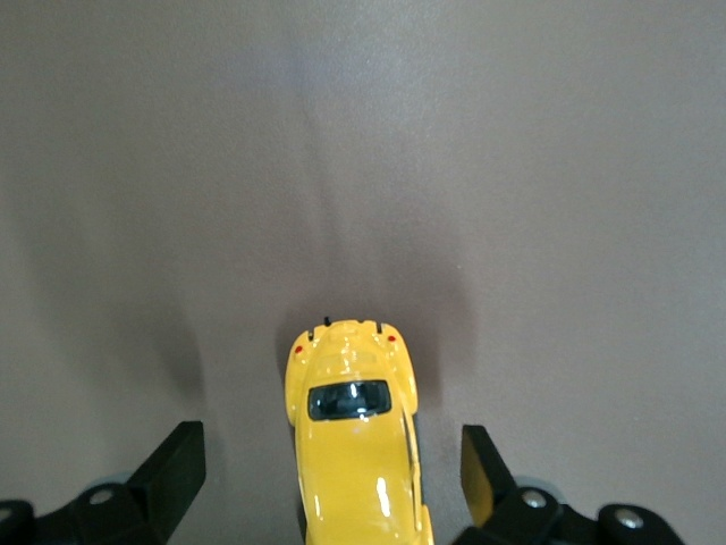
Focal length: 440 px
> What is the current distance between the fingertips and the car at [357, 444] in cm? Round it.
3
